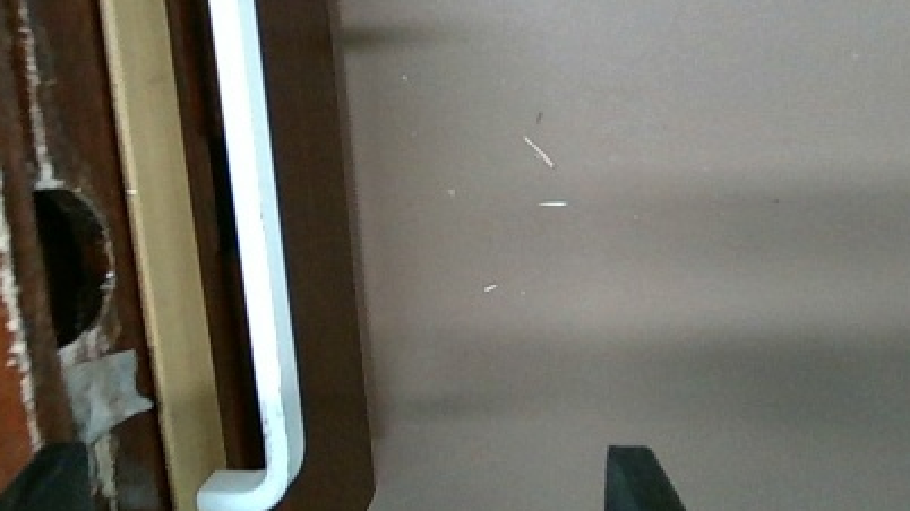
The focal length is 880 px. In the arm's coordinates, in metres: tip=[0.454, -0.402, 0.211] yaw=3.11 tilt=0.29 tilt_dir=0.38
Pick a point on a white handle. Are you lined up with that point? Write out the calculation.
White handle: pixel (234, 489)
Spot straight below the gripper: (519, 178)
Gap right in the image: about -0.057 m
Gap up in the image: about -0.053 m
Image right, in the arm's axes = (cos(yaw), sin(yaw)) = (cos(3.11), sin(3.11)) = (-1.000, 0.032)
Image up, in the arm's axes = (-sin(yaw), cos(yaw)) = (-0.032, -1.000)
Move = gap right * image right + gap up * image up = -0.057 * (-1.000, 0.032) + (-0.053) * (-0.032, -1.000) = (0.059, 0.051) m
Goal = tip + move = (0.454, -0.402) + (0.059, 0.051) = (0.513, -0.351) m
Distance to move = sqrt(0.059^2 + 0.051^2) = 0.078 m
Lined up (within 0.02 m)? 0.078 >= 0.02, so no
